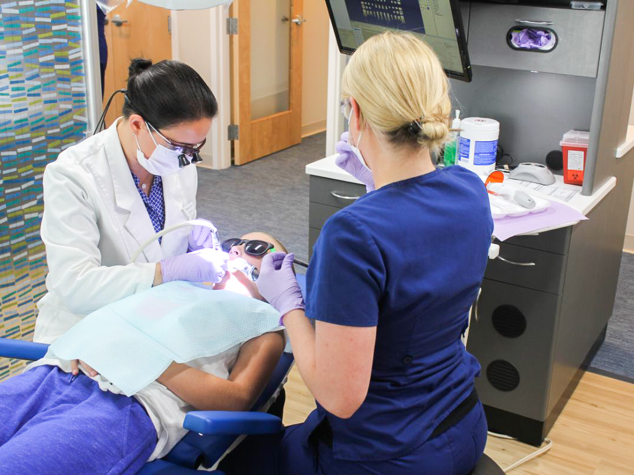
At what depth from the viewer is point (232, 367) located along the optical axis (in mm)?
1608

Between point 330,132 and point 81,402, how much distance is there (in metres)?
2.01

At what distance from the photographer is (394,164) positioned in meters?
1.18

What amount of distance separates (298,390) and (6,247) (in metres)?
1.06

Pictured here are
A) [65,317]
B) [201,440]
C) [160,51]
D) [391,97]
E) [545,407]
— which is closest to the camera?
[391,97]

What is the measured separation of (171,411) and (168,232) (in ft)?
1.62

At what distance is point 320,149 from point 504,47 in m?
3.30

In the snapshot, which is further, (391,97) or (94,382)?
(94,382)

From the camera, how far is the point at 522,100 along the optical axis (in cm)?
247

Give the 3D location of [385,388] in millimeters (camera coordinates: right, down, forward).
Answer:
(113, 250, 1210)

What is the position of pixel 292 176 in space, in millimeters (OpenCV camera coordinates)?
(-160, -406, 4822)

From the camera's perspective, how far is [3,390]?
4.73 feet

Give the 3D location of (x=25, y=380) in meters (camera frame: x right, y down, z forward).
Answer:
(-0.59, 0.29, 1.49)

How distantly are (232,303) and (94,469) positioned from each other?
1.51 feet

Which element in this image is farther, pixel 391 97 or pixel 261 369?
pixel 261 369

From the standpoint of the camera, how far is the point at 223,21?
4.63 m

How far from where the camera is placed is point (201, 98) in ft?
5.44

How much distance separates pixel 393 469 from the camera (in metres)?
1.23

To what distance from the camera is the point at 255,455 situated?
4.95 feet

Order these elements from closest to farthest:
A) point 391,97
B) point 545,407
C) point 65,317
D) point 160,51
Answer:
point 391,97, point 65,317, point 545,407, point 160,51

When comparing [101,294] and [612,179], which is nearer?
[101,294]

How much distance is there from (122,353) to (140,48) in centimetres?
359

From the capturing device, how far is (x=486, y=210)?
126cm
